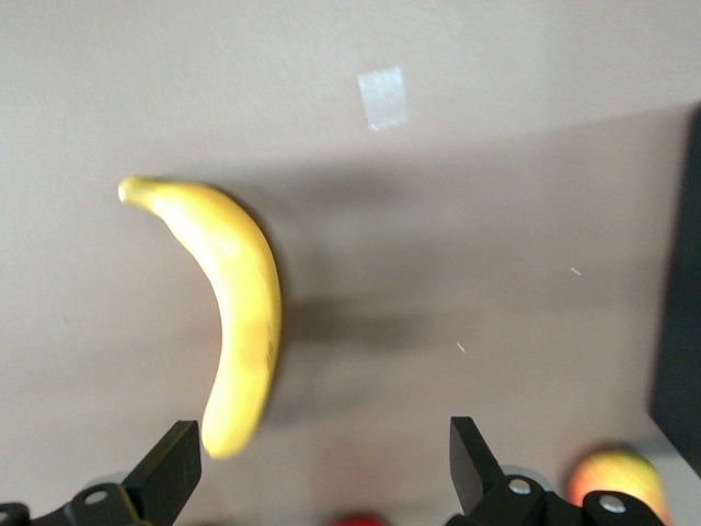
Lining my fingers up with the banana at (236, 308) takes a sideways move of 5.7cm to the left.
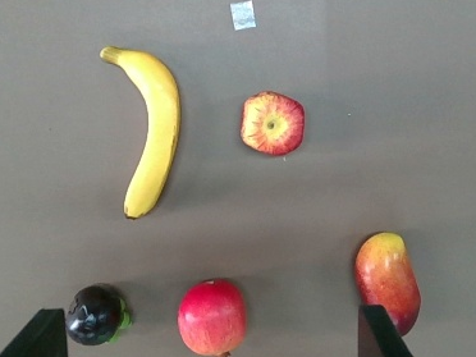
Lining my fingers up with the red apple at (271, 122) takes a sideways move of 3.5cm to the right.
